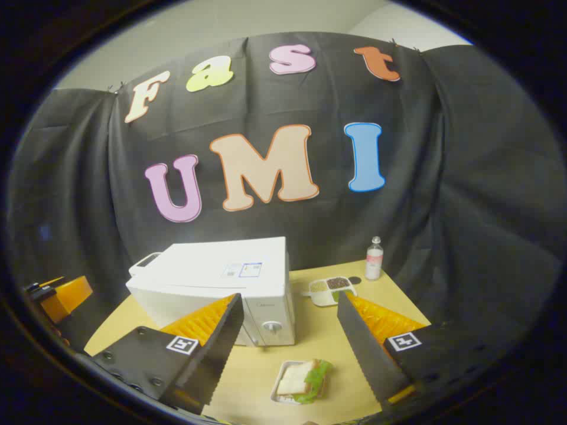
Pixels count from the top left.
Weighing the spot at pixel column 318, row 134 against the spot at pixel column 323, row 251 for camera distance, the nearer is the spot at pixel column 318, row 134.
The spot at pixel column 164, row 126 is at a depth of 58.8 centimeters.
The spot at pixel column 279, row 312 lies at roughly 32.7 centimeters from the camera.
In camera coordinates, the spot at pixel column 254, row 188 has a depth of 67.0 centimeters.
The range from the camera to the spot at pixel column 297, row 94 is 56.7 centimeters.
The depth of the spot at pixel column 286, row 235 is 72.6 centimeters.
